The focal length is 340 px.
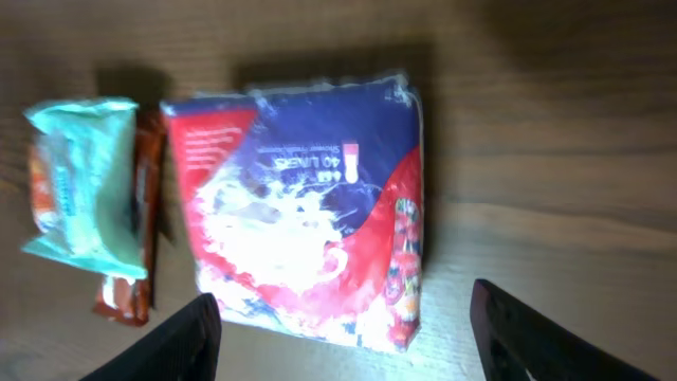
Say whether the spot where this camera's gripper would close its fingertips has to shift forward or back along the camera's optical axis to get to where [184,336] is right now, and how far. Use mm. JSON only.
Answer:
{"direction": "back", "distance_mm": 18}

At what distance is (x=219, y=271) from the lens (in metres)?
0.174

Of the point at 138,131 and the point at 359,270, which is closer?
the point at 359,270

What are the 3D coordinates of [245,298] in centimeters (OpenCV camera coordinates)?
(-4.5, 5.5, 17.3)

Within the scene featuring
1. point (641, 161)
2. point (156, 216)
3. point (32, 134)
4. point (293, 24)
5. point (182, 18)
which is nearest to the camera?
point (641, 161)

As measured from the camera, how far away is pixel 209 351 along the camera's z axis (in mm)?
92

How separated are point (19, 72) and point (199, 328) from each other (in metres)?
0.343

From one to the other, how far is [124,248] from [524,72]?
0.261m

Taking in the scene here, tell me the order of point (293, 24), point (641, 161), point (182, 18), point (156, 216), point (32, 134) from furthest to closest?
point (32, 134), point (156, 216), point (182, 18), point (293, 24), point (641, 161)

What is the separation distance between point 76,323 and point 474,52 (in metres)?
0.412

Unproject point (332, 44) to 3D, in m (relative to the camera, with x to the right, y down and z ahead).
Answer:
(-0.002, -0.082, 0.194)

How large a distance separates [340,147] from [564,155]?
0.109 metres

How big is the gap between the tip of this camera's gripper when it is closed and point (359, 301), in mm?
67

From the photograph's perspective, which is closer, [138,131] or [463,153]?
[463,153]

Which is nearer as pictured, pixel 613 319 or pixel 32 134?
pixel 613 319

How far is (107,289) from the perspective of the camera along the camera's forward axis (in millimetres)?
273

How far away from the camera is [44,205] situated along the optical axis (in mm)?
261

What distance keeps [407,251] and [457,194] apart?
5.3 cm

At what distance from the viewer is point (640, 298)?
0.163 m

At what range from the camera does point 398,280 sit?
15.4cm

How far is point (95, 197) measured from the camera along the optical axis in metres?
0.208

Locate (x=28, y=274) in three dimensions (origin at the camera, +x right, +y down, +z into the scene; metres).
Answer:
(-0.313, 0.087, 0.346)

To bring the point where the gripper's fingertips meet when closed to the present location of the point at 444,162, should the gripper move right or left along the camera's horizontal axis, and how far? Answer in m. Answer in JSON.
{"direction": "right", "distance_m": 0.059}

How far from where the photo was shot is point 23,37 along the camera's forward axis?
282 millimetres

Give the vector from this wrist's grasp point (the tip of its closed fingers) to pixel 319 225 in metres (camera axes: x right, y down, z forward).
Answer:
(-0.007, -0.018, 0.061)

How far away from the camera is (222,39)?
8.57 inches
